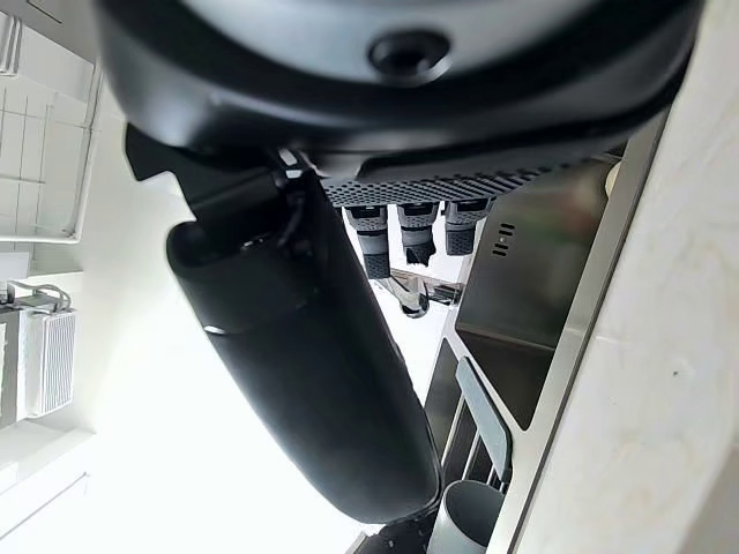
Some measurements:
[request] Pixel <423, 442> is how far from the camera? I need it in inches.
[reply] ~3.4 in.
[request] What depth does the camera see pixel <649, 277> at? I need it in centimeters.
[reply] ~14.9 cm.
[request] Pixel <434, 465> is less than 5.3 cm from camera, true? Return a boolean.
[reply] False
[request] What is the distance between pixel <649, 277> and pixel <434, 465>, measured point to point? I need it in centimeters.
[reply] ~12.8 cm.
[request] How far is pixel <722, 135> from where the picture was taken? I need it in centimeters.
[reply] ~12.1 cm.
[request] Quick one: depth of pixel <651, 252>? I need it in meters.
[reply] ~0.149 m.
